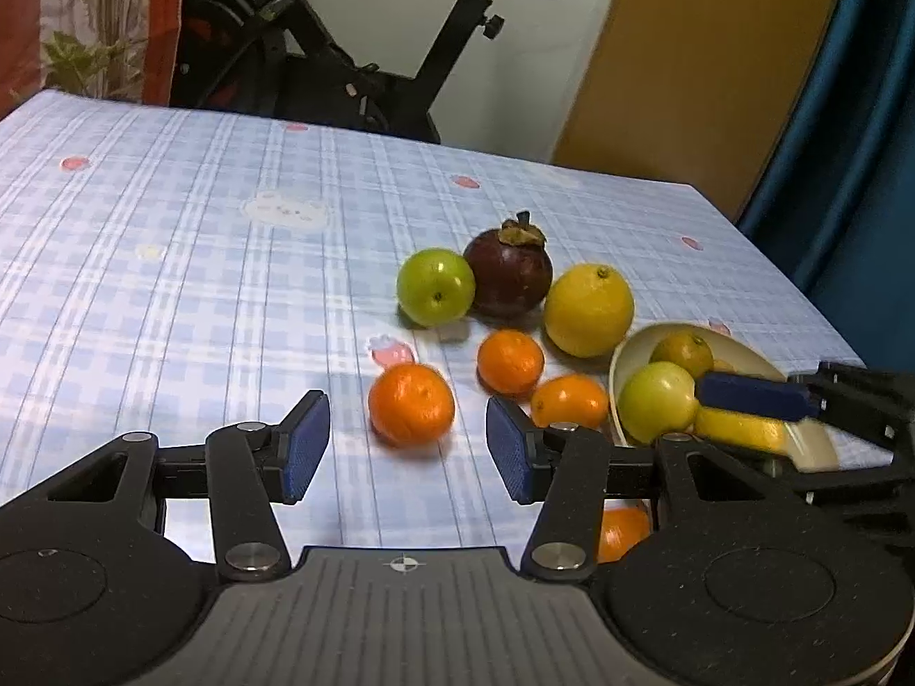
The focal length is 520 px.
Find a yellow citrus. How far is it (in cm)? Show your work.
Pixel: (589, 309)
Edges: (585, 359), (593, 264)
Apparent size = sqrt((593 - 585)^2 + (359 - 264)^2) = 95 px
Physical size ≈ 5.4 cm
Depth = focal length * physical size / apparent size = 520 * 5.4 / 95 = 29.6 cm
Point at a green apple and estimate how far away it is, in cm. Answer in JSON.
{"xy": [657, 402], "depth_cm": 23.5}
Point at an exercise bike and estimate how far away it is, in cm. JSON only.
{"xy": [293, 10], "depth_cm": 98.4}
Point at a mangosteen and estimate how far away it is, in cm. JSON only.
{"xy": [507, 270], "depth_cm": 28.9}
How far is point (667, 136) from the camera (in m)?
0.64
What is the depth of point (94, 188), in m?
0.32
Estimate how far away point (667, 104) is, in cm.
61.4
